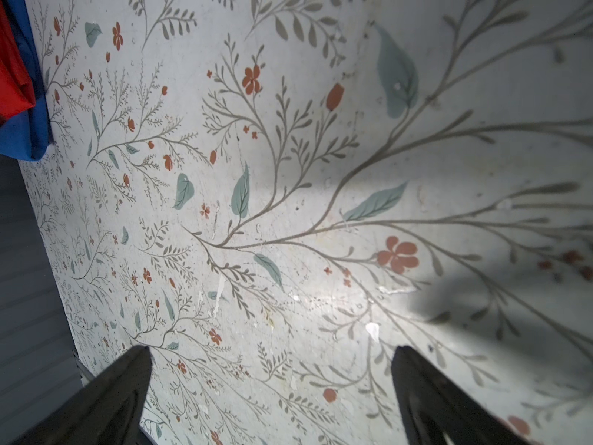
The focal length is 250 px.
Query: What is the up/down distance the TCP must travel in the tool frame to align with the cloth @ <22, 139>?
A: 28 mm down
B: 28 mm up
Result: B
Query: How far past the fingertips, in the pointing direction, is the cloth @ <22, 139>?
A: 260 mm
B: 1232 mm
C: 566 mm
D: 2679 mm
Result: A
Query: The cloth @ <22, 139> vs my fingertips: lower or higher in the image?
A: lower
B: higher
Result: B
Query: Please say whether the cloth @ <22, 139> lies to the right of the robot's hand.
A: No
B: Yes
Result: A
